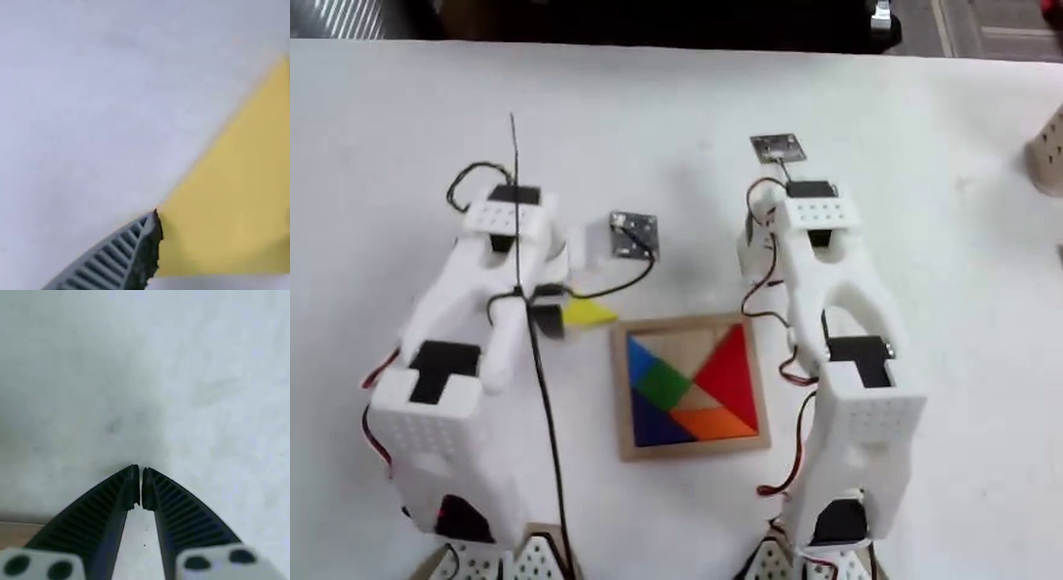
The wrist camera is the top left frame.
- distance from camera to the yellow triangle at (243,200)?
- Close to 122 mm.
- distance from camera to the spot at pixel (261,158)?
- Close to 116 mm.
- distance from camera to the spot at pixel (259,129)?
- Close to 113 mm.
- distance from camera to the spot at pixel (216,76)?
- Close to 107 mm.
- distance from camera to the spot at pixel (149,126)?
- Close to 115 mm.
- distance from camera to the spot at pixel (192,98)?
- Close to 110 mm.
